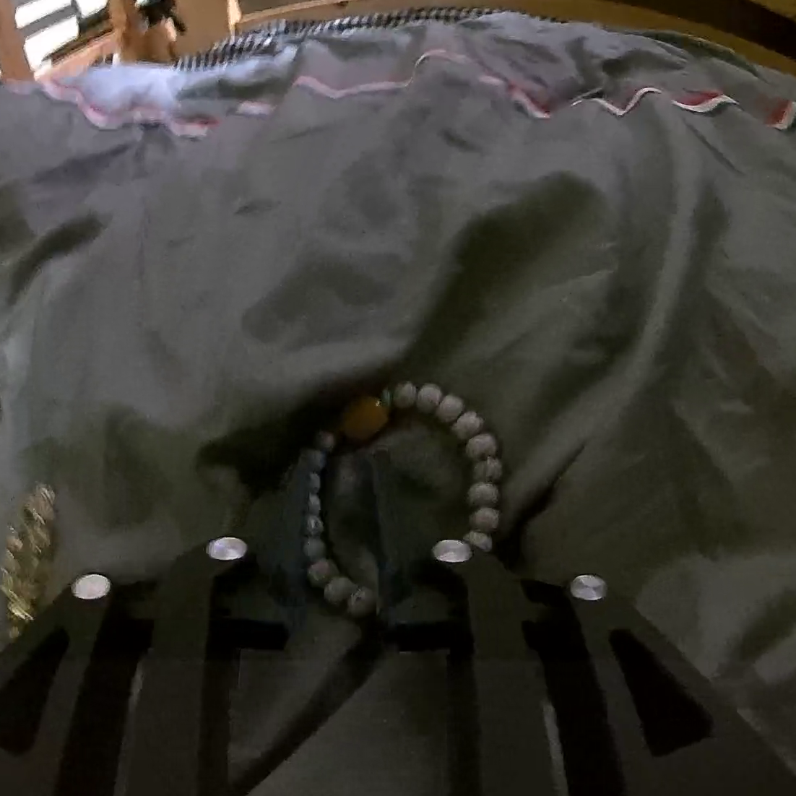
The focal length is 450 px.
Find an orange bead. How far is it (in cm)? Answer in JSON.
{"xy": [363, 417], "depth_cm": 12.5}
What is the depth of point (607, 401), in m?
0.114
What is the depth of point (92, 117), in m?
0.285
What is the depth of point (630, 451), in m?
0.105
